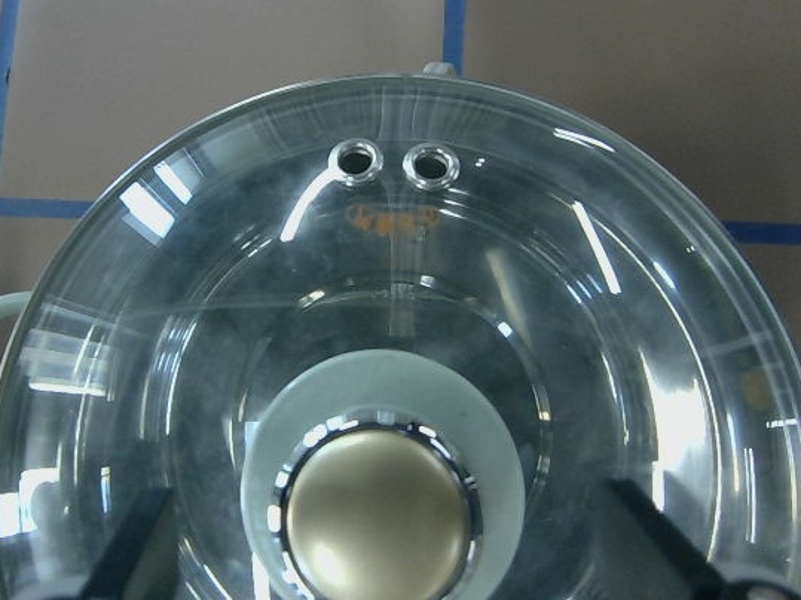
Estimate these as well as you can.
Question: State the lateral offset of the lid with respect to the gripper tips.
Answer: right: 1.7 centimetres

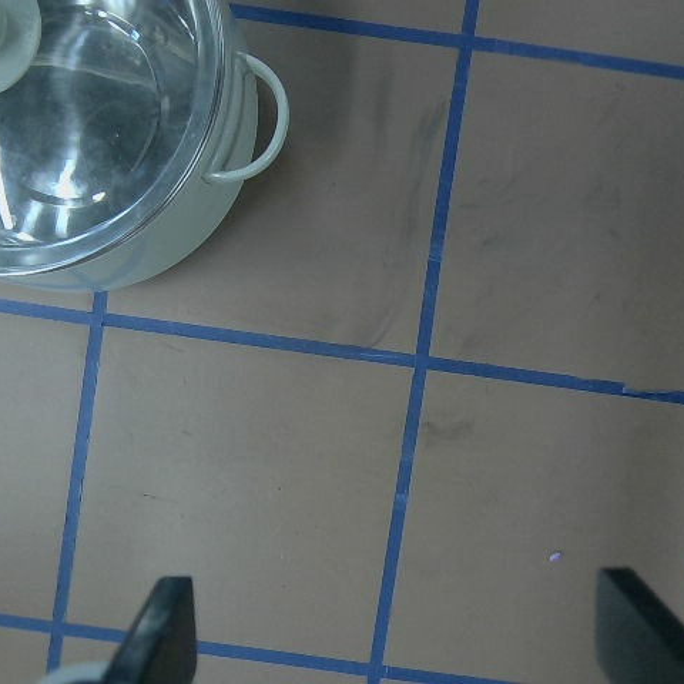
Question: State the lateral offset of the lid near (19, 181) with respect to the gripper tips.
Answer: left: 21.2 centimetres

